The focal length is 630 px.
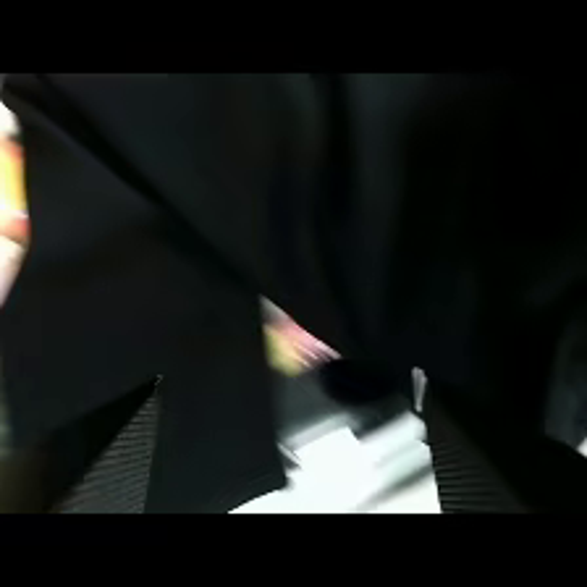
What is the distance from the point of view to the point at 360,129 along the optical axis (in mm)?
284

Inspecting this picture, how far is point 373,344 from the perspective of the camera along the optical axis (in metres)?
0.310

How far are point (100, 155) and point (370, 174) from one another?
0.392ft

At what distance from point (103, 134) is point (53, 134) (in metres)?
0.021

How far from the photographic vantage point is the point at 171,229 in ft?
0.922

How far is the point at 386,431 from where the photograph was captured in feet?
1.188

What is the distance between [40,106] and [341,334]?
168 mm

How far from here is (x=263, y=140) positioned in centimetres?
26.9

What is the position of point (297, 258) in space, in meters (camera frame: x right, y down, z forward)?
(0.011, -0.021, 0.286)

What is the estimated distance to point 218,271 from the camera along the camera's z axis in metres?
0.293

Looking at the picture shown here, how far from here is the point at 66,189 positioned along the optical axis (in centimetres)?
26.1

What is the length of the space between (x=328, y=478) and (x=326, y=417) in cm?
3.4

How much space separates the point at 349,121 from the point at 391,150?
0.025 m

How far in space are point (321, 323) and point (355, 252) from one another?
39 mm

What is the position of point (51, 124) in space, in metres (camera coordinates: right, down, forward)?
(-0.089, -0.072, 0.252)

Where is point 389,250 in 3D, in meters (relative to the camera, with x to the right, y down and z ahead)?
(0.055, -0.025, 0.298)

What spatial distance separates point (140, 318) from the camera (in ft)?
0.928

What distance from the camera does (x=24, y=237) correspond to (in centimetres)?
25.9
